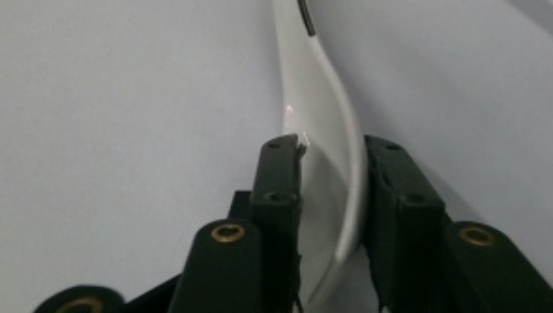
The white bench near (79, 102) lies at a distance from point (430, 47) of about 4.4 inches.
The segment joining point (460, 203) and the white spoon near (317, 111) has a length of 1.9 inches.
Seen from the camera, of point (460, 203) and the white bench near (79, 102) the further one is the white bench near (79, 102).
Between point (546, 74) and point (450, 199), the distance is 1.9 inches.
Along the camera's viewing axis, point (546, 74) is 4.6 inches out.
